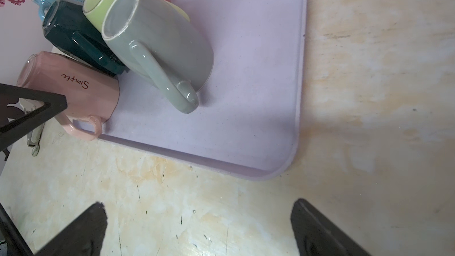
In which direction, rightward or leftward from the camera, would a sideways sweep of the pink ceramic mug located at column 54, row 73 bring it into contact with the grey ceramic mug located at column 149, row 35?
rightward
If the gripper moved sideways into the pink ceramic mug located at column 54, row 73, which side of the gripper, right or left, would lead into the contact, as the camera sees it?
left
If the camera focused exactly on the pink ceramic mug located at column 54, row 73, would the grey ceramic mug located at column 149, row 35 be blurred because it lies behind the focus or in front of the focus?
in front of the focus
